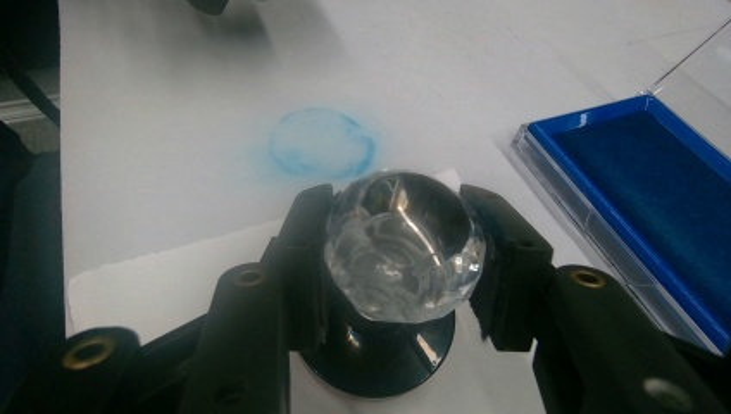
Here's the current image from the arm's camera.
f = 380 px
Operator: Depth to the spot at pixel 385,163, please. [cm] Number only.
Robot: 17.4
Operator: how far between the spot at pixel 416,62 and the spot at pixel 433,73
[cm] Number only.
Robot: 1.3
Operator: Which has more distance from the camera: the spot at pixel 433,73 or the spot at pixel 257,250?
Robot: spot at pixel 433,73
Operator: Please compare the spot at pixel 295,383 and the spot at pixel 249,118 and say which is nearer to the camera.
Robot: spot at pixel 295,383
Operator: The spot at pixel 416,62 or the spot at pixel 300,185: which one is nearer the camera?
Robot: spot at pixel 300,185
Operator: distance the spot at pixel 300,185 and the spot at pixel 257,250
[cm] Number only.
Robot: 3.5
